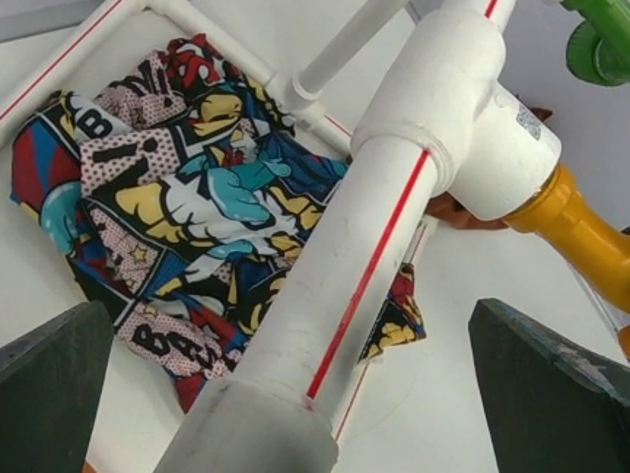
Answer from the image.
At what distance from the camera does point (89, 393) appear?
about 0.13 m
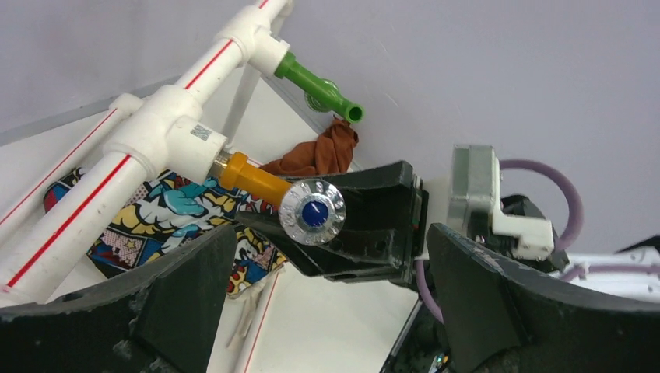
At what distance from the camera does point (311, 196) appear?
about 0.19 m
